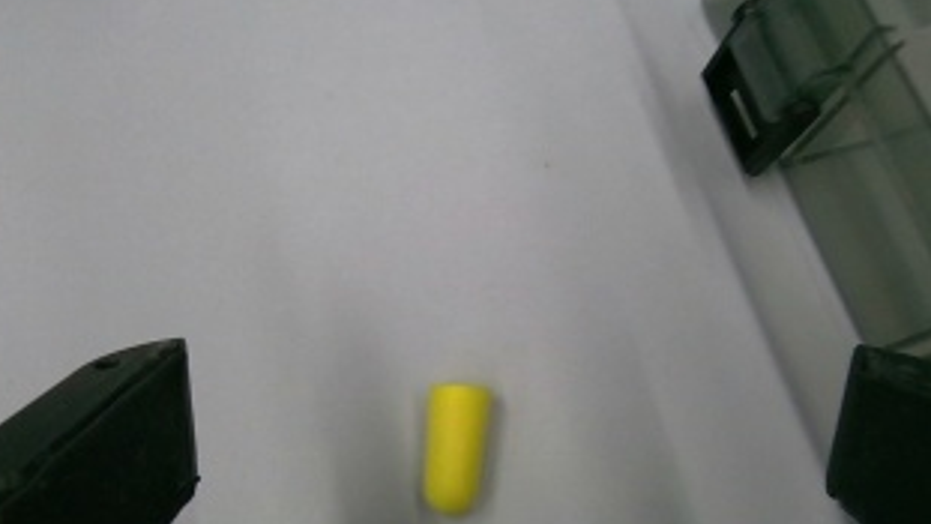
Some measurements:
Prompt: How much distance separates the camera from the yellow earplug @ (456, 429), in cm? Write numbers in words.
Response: Twelve centimetres

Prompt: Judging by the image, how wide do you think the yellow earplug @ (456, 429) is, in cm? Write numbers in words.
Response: One centimetre

